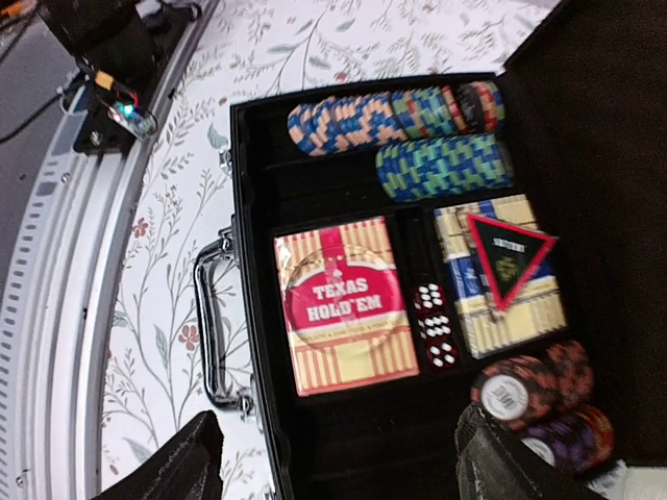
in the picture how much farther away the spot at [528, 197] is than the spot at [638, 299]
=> about 5.3 cm
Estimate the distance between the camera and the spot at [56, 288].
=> about 22.8 cm
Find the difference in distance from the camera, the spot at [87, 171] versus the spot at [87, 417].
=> about 6.2 cm
